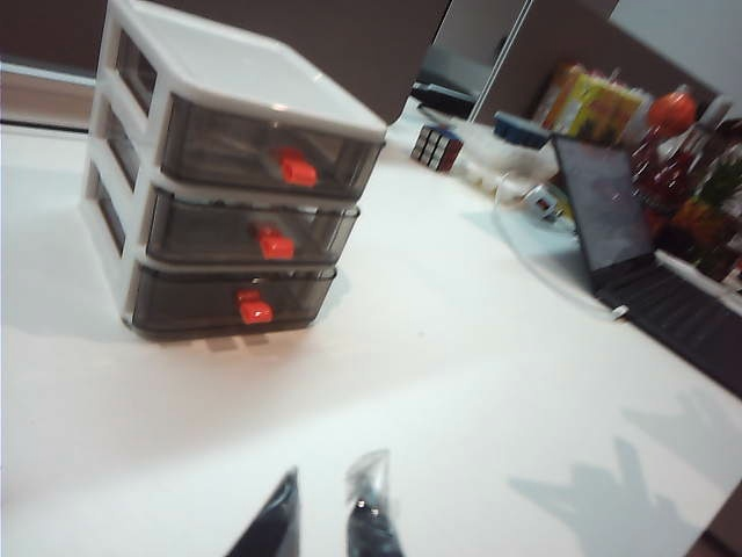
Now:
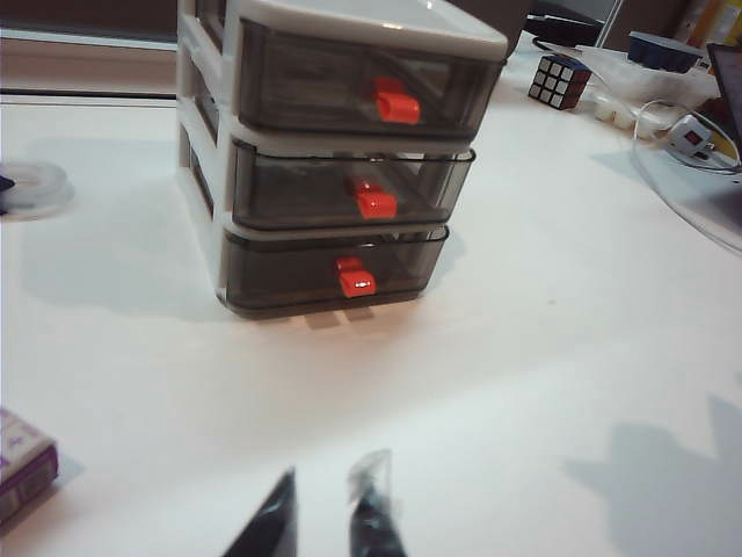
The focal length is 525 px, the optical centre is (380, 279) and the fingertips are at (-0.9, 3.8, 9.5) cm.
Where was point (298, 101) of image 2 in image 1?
[213, 160]
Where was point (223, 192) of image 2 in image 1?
[138, 228]
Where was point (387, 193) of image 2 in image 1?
[286, 238]
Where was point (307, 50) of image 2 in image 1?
[225, 122]
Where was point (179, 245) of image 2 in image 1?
[82, 272]
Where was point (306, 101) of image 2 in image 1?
[220, 160]
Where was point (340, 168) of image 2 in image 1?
[246, 216]
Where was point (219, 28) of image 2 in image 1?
[140, 85]
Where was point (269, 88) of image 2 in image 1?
[190, 149]
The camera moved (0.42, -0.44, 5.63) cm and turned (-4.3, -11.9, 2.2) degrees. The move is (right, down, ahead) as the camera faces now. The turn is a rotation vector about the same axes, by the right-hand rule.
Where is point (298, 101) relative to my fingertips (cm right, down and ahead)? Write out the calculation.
Match in image 1: (213, 160)
Lens distortion: small
With the camera's turn undone = (213, 160) rotated by (4.3, 11.9, -2.2) degrees = (320, 128)
Disparity in y = 128 - 101 = 27 px
Pixels from centre = 128 - 279 = -151 px
Depth = (focal length · move down - pixels from centre · move ahead) / disparity = (525 · (-0.44) - (-151) · 5.63) / 27 = (-231 - (-850.13)) / 27 = 619.13 / 27 = 22.9 cm
Right of the camera = (x - centre x) · depth / focal length = (298 - 380) · 22.9 / 525 = -3.6 cm
Down from the camera = (y - centre y) · depth / focal length = (101 - 279) · 22.9 / 525 = -7.8 cm
Offset = (right, down, depth) - fingertips = (-3.6, -7.8, 22.9) - (-0.9, 3.8, 9.5) = (-2.7, -11.6, 13.4) cm
If I closed now, would that point be between the fingertips? no
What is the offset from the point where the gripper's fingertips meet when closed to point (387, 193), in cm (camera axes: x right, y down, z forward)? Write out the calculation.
Match in image 1: (286, 238)
Lens distortion: small
With the camera's turn undone = (286, 238) rotated by (4.3, 11.9, -2.2) degrees = (393, 200)
Disparity in y = 200 - 193 = 7 px, too small to triangulate
Depth ≈ 27.0 cm
Right of the camera = (x - centre x) · depth / focal length = (387 - 380) · 27.0 / 525 = 0.4 cm
Down from the camera = (y - centre y) · depth / focal length = (193 - 279) · 27.0 / 525 = -4.4 cm
Offset = (right, down, depth) - fingertips = (0.4, -4.4, 27.0) - (-0.9, 3.8, 9.5) = (1.3, -8.2, 17.5) cm
If I closed now, would that point be between the fingertips? no
